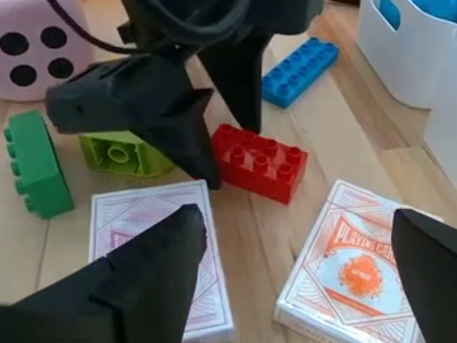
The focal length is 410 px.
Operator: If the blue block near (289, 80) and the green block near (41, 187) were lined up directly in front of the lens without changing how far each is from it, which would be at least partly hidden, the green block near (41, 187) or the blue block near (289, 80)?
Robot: the blue block
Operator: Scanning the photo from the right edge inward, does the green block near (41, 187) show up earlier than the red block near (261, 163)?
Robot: no
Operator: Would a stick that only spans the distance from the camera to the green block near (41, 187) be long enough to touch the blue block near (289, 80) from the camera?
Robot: no
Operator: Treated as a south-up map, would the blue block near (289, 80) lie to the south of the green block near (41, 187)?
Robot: yes
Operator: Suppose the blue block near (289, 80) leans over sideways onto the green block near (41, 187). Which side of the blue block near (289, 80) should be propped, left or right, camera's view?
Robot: left
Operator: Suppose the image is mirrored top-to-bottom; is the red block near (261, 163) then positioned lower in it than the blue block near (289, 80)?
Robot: no
